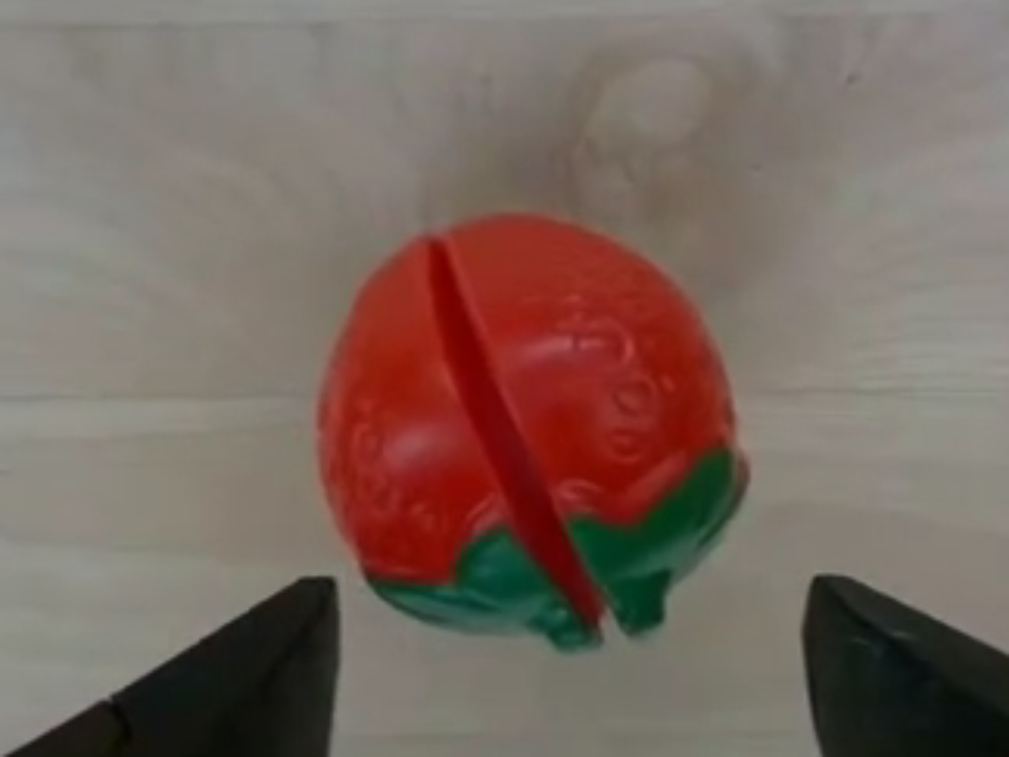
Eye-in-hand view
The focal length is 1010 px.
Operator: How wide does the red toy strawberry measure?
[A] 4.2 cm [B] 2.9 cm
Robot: A
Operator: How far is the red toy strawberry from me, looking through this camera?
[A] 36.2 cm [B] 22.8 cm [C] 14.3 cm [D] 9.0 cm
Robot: D
